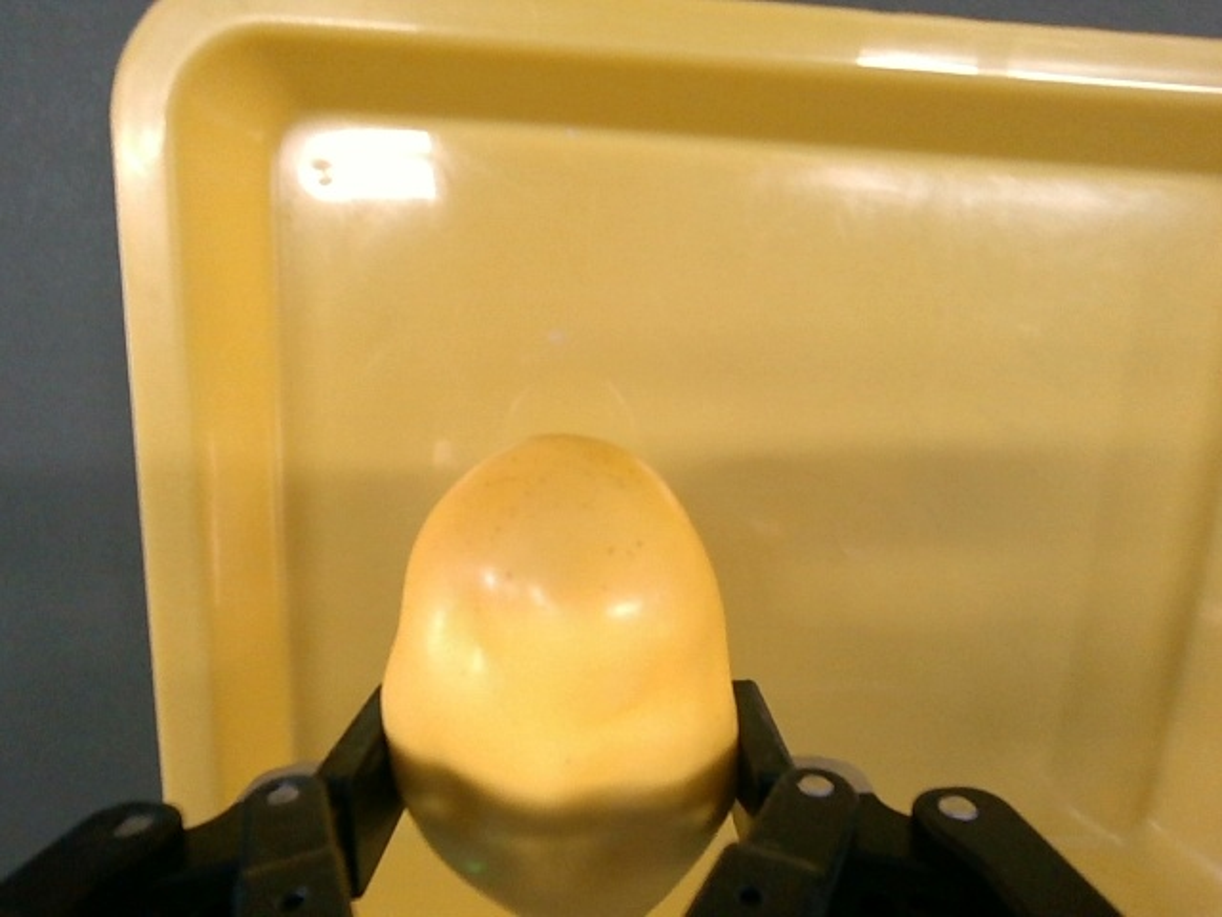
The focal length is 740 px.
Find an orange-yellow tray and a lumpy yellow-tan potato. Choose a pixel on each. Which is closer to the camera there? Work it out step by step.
Orange-yellow tray: at (875, 272), depth ≈ 21.2 cm
Lumpy yellow-tan potato: at (558, 696), depth ≈ 12.1 cm
Comparison: 12.1 < 21.2
Closer to the camera: lumpy yellow-tan potato
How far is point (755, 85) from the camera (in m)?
0.179
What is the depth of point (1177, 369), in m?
0.221
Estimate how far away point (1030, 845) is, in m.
0.096
